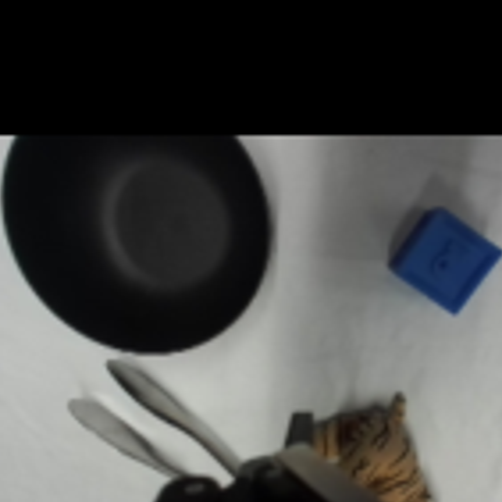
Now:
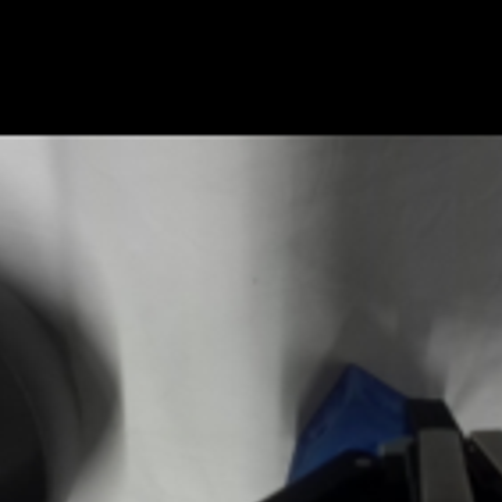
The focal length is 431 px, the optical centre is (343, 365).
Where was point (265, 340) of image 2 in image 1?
[375, 192]
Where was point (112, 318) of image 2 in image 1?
[279, 176]
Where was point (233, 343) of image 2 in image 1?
[354, 194]
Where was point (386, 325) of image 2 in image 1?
[451, 184]
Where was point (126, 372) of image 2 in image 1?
[285, 213]
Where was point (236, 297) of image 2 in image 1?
[359, 163]
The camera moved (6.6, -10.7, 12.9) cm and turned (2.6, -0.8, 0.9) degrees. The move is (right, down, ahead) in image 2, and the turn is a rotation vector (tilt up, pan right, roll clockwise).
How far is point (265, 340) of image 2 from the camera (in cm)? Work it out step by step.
In image 1: (375, 192)
Lens distortion: small
Corrected for the turn = (375, 192) rotated by (-2.6, 0.8, -0.9) degrees = (378, 214)
Shift in y = 214 - 340 = -126 px
Pixels from centre = 214 - 365 = -151 px
Depth = (focal length * move down - pixels from centre * move ahead) / shift = (431 * (-10.7) - (-151) * 12.9) / (-126) = (-4611.7 - (-1947.9)) / (-126) = -2663.8 / (-126) = 21.1 cm
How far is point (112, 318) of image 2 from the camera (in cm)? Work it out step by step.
In image 1: (279, 176)
Lens distortion: small
Corrected for the turn = (279, 176) rotated by (-2.6, 0.8, -0.9) degrees = (284, 200)
Shift in x = 284 - 112 = 172 px
Pixels from centre = 284 - 343 = -59 px
Depth = (focal length * move right - pixels from centre * move ahead) / shift = (431 * 6.6 - (-59) * 12.9) / 172 = (2844.6 - (-761.1)) / 172 = 3605.7 / 172 = 21.0 cm
